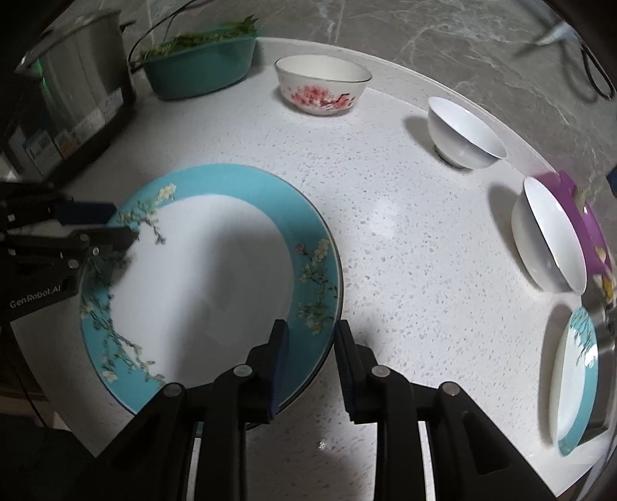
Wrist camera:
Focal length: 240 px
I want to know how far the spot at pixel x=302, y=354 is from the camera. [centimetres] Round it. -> 13 centimetres
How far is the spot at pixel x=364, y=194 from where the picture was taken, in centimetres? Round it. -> 21 centimetres
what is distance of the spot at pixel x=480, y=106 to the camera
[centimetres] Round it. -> 26 centimetres
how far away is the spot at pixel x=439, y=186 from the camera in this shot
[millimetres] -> 223 millimetres
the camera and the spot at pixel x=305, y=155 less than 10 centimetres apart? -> no
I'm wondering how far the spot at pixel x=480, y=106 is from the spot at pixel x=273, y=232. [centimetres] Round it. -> 42 centimetres
